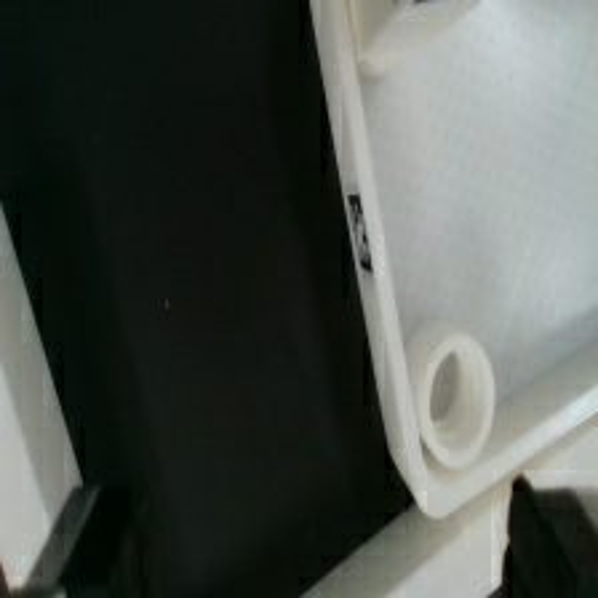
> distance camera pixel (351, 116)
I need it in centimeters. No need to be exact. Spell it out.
Seventeen centimetres
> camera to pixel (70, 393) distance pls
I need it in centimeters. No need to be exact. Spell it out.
Nineteen centimetres
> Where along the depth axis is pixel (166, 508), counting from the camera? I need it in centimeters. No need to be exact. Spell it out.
Twenty centimetres
